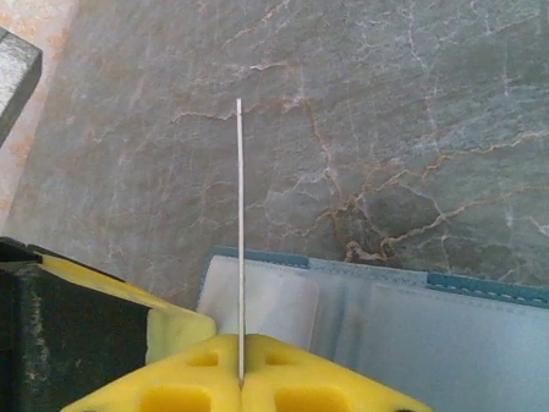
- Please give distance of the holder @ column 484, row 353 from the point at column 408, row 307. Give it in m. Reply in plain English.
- About 0.022 m.
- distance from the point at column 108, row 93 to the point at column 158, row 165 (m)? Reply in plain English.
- roughly 0.124 m
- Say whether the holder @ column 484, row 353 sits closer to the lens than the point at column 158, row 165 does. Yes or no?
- Yes
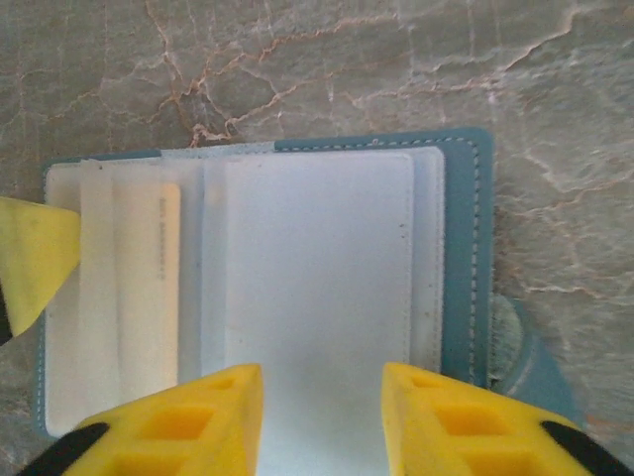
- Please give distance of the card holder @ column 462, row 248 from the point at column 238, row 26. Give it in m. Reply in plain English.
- About 0.094 m.
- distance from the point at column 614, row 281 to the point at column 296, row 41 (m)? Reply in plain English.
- roughly 0.104 m
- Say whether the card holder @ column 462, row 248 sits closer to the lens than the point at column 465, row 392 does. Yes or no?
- No
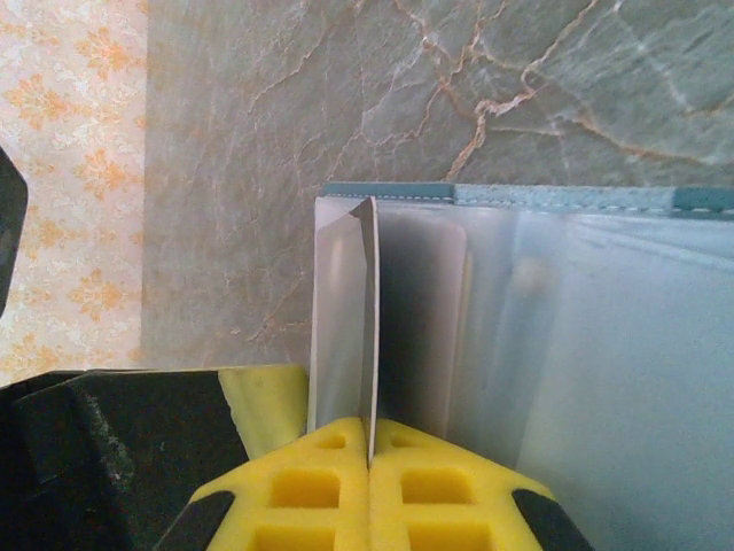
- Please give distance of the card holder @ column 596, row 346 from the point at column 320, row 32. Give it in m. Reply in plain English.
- About 0.137 m.
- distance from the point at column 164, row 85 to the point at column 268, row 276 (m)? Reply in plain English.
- roughly 0.282 m
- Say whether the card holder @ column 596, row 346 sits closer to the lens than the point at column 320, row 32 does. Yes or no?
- Yes
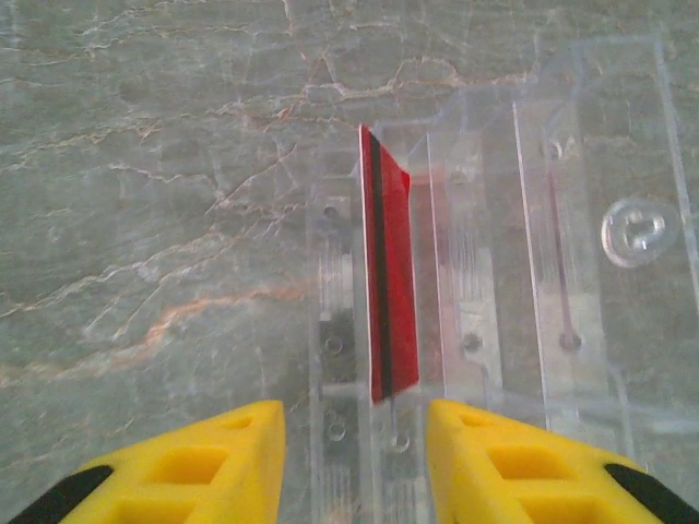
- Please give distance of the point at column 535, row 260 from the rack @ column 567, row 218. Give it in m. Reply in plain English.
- About 0.027 m.
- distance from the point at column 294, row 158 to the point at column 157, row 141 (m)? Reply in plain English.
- roughly 0.068 m
